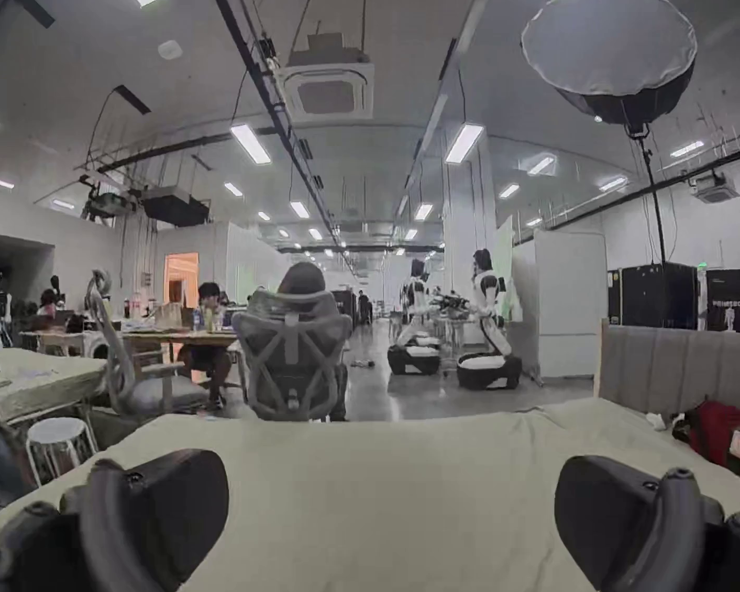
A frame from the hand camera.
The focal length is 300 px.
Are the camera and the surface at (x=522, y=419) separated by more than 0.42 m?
yes
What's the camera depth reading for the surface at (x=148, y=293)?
around 6.15 m
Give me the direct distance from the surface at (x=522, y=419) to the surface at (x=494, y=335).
around 2.21 m
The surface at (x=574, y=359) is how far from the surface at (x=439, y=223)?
around 5.49 m
